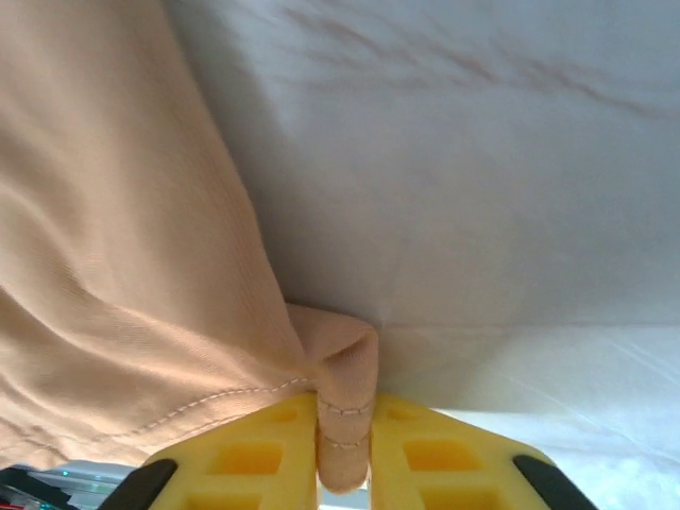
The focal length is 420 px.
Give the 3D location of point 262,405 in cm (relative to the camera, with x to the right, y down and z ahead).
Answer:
(-1.6, 3.3, 9.3)

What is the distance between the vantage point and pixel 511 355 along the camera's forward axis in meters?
0.07

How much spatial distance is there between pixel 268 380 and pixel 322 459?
1.8cm

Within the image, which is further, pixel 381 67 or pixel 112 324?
pixel 112 324

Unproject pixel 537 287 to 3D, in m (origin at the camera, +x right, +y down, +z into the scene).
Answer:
(0.029, 0.004, 0.060)

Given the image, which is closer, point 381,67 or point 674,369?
point 381,67

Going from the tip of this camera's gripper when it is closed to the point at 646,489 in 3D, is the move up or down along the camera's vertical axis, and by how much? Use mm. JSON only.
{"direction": "down", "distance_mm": 19}

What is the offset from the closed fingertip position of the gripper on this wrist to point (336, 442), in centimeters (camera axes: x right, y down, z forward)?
(-0.1, 0.0, -1.5)

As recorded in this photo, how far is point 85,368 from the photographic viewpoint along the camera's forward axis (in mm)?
105

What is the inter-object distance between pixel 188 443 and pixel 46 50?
59mm

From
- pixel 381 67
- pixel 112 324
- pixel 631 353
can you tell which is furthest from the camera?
pixel 112 324

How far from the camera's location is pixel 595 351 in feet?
0.22

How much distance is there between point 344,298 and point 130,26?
0.05 meters

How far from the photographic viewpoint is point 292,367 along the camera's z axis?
7.7 centimetres

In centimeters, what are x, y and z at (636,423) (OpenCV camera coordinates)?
(5.7, 3.2, 7.9)

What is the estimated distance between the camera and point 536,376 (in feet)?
0.25

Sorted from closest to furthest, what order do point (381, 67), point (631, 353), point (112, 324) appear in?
point (381, 67)
point (631, 353)
point (112, 324)

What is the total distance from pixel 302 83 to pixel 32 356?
0.340 ft

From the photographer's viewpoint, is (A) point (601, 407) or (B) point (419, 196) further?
(A) point (601, 407)

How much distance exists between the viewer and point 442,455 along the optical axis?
0.07m

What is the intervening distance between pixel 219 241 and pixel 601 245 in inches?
2.05

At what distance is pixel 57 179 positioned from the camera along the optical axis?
0.06 meters

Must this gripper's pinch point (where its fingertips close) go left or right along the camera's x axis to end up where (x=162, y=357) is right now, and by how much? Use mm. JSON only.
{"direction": "left", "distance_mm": 38}

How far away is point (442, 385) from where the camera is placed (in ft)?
0.27

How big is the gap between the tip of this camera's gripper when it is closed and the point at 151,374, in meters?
0.05

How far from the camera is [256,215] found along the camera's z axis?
0.06 m

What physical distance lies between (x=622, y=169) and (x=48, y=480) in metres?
0.37
